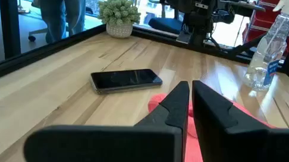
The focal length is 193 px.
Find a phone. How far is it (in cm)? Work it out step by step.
Position in the image: (125, 79)
Edges: (92, 83), (160, 78)
Apparent span = √((160 - 92)² + (83 - 78)²) = 68 px
Actual span ≈ 15.3 cm
Depth = focal length × actual span / apparent span = 193 × 15.3 / 68 = 43.4 cm
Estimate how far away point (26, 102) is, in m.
0.326
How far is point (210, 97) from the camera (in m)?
0.082
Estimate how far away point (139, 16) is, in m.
0.697
